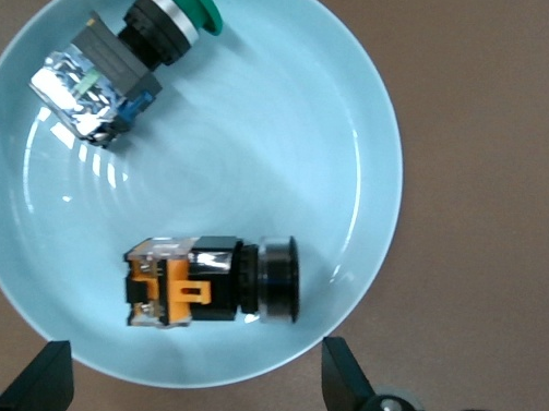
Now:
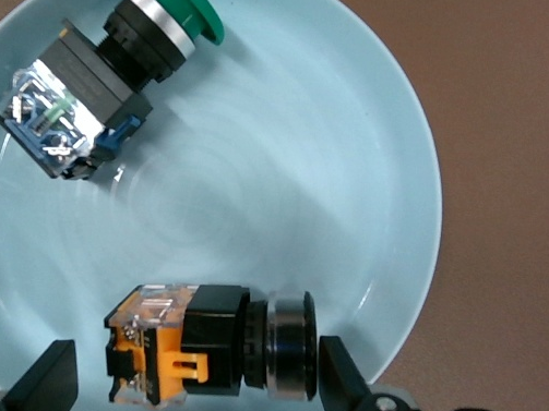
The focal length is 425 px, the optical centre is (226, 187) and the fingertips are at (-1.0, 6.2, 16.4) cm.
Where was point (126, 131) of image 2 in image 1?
[140, 105]
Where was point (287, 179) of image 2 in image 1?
[274, 149]
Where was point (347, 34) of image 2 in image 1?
[325, 28]
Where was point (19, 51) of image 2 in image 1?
[49, 40]
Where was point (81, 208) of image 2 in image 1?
[99, 173]
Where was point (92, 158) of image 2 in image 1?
[111, 128]
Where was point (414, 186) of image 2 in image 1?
[379, 155]
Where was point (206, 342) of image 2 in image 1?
[209, 270]
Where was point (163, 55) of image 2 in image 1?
[173, 41]
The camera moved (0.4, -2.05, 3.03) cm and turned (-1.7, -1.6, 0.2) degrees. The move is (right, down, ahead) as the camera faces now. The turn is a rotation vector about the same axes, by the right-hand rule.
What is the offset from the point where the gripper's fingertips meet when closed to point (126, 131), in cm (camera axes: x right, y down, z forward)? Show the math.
Match in image 1: (140, 105)
Lens distortion: small
With the camera's turn undone = (140, 105) rotated by (1.7, 1.6, -0.2) degrees = (151, 93)
Parallax in y = 93 - 131 = -38 px
Pixels from centre = 93 - 187 = -94 px
Depth = (focal length * move down - pixels from centre * move ahead) / parallax = (425 * (-2.05) - (-94) * 3.03) / (-38) = (-871.25 - (-284.82)) / (-38) = -586.43 / (-38) = 15.4 cm
Right of the camera = (x - centre x) * depth / focal length = (126 - 226) * 15.4 / 425 = -3.6 cm
Down from the camera = (y - centre y) * depth / focal length = (131 - 187) * 15.4 / 425 = -2.0 cm
Offset = (right, down, depth) - fingertips = (-3.6, -2.0, 15.4) - (-1.0, 6.2, 16.4) = (-2.6, -8.2, -1.0) cm
Would closing now pinch that exact spot? no
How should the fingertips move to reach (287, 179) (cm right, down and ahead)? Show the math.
Match in image 1: (274, 149)
Lens distortion: small
With the camera's turn undone = (274, 149) rotated by (1.7, 1.6, -0.2) degrees = (286, 136)
Parallax in y = 136 - 179 = -43 px
Pixels from centre = 136 - 187 = -51 px
Depth = (focal length * move down - pixels from centre * move ahead) / parallax = (425 * (-2.05) - (-51) * 3.03) / (-43) = (-871.25 - (-154.53)) / (-43) = -716.72 / (-43) = 16.7 cm
Right of the camera = (x - centre x) * depth / focal length = (287 - 226) * 16.7 / 425 = 2.4 cm
Down from the camera = (y - centre y) * depth / focal length = (179 - 187) * 16.7 / 425 = -0.3 cm
Offset = (right, down, depth) - fingertips = (2.4, -0.3, 16.7) - (-1.0, 6.2, 16.4) = (3.4, -6.5, 0.3) cm
Would closing now pinch that exact spot? no
